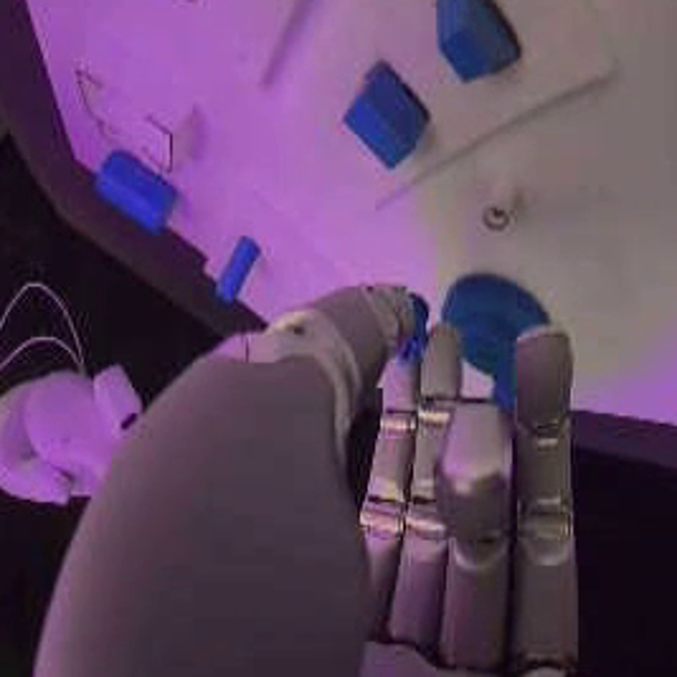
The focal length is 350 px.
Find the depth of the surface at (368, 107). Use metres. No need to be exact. around 0.10 metres
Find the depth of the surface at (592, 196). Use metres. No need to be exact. around 0.10 metres
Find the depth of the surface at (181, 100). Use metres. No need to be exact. around 0.16 metres
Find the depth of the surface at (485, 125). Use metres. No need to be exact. around 0.10 metres
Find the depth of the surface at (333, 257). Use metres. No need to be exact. around 0.22 metres
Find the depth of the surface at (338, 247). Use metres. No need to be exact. around 0.21 metres
